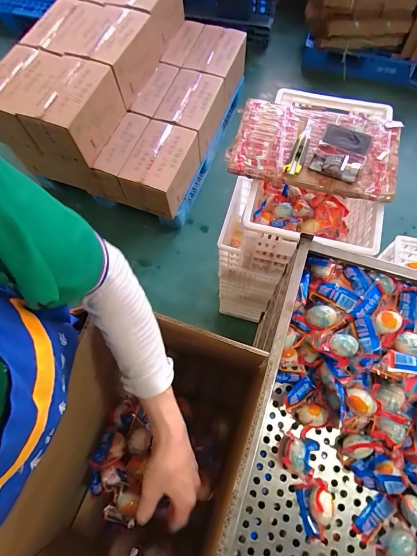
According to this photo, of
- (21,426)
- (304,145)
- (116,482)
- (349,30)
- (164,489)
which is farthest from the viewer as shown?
(349,30)

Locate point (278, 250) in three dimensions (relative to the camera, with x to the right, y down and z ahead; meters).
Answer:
(0.182, -0.072, 0.836)

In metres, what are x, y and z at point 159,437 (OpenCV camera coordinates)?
(-0.059, 0.194, 0.393)

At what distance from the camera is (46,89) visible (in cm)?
141.9

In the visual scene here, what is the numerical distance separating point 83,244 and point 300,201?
70.5 cm

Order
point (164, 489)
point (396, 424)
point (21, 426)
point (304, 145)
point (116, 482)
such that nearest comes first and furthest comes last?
point (21, 426), point (164, 489), point (396, 424), point (116, 482), point (304, 145)

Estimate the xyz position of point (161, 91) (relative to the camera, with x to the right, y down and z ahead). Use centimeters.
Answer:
(-25.5, -100.4, 174.0)

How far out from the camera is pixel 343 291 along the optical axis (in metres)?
0.595

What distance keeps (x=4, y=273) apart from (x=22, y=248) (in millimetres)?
34

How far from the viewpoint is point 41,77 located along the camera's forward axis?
4.654ft

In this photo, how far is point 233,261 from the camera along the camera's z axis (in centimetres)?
113.8

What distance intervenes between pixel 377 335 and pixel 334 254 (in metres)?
0.162

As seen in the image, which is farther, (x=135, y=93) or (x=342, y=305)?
(x=135, y=93)

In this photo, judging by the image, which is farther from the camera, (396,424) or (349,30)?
(349,30)

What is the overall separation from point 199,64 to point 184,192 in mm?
738

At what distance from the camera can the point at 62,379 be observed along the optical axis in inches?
13.85

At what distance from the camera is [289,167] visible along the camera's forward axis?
2.522ft

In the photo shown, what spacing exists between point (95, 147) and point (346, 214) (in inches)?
45.67

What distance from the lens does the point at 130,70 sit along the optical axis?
166.6 centimetres

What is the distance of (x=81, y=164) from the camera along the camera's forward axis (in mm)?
1551

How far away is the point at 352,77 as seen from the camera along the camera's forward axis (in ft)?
6.831

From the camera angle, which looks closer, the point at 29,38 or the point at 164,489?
the point at 164,489

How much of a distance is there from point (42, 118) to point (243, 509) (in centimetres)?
156.2
